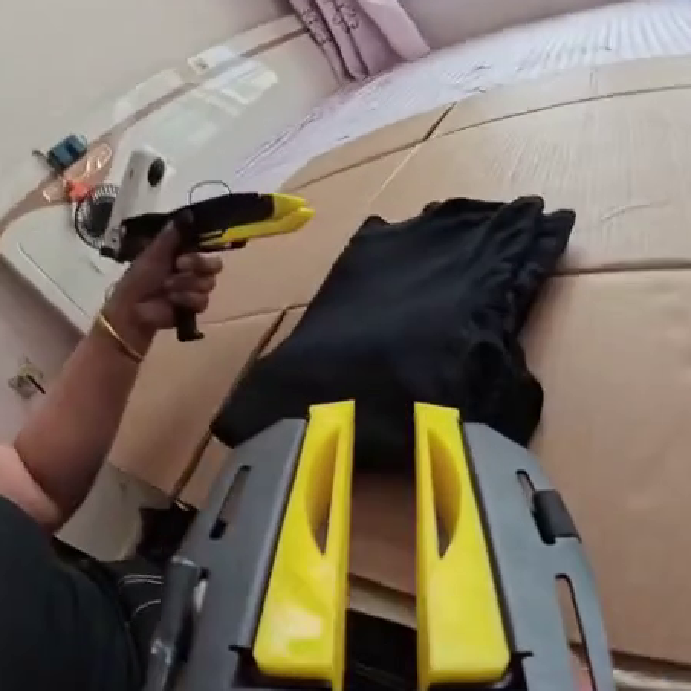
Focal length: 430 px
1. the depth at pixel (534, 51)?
About 46.1 inches
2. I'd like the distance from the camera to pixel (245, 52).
About 75.4 inches
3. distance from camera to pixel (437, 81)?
About 55.1 inches
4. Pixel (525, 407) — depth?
About 9.3 inches
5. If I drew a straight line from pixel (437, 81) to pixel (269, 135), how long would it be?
About 35.3 inches
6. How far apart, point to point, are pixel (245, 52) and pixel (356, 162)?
About 61.3 inches
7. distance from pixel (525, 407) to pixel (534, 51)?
About 58.2 inches
